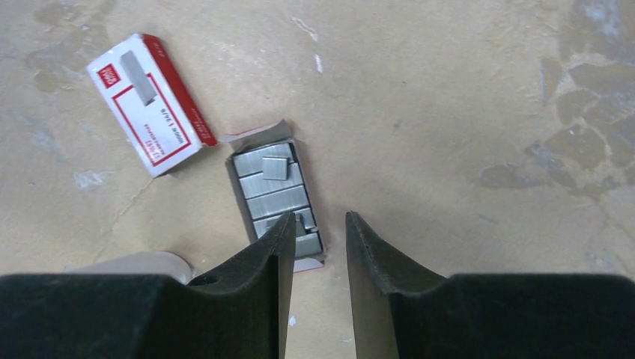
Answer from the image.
Which has more distance from the camera: the surface at (126, 256) or the surface at (234, 170)?
the surface at (126, 256)
Next: the surface at (483, 73) or the surface at (41, 252), which is closer to the camera?
the surface at (483, 73)
What depth does the camera see the surface at (414, 158) at in centimeters? Roughly is fine. Say it as you would aloud.
eighteen centimetres
Depth of the surface at (156, 131) from the viewer in centimeters? Roughly is fine. Say it as you would aloud.
seventeen centimetres
